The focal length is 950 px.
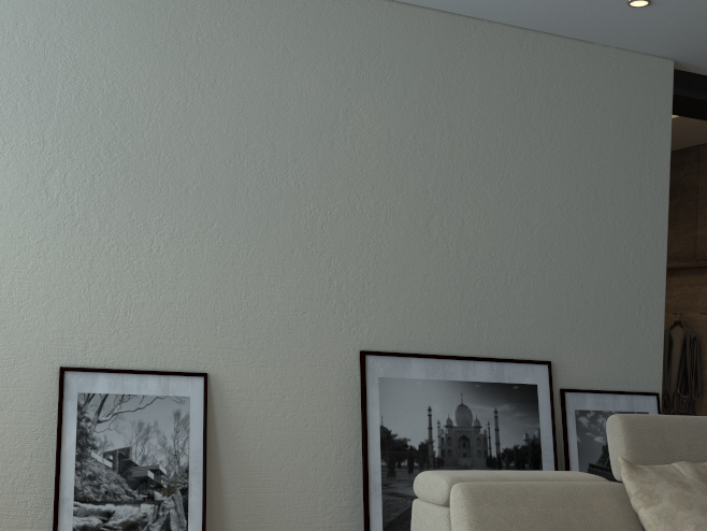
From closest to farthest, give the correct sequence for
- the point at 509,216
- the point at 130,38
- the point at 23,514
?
1. the point at 23,514
2. the point at 130,38
3. the point at 509,216

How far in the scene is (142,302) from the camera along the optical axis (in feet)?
14.6

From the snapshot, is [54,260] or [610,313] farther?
[610,313]

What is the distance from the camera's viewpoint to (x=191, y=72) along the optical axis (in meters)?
4.63

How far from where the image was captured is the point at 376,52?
16.6 ft

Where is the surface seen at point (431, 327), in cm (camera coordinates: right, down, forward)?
(41, 33, 511)

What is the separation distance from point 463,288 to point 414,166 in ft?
2.35

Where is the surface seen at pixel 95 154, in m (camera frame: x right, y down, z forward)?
(-1.21, -0.52, 4.40)

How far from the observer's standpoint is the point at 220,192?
15.3 feet

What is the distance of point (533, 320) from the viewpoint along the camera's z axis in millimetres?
5394

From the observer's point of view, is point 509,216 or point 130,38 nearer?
point 130,38

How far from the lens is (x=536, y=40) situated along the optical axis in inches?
217

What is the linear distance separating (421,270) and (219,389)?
1275mm

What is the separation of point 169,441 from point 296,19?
7.21 ft

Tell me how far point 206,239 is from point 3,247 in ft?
3.11

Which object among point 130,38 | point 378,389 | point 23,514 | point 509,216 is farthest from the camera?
point 509,216

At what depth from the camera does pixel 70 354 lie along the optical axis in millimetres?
4297

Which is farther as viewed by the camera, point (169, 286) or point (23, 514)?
point (169, 286)

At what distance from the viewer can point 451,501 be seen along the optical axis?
338cm

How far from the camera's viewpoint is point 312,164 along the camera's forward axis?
4.87 meters

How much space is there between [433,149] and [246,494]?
2065mm

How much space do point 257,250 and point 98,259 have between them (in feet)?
2.58

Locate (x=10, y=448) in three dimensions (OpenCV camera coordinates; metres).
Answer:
(-1.54, 0.82, 4.16)
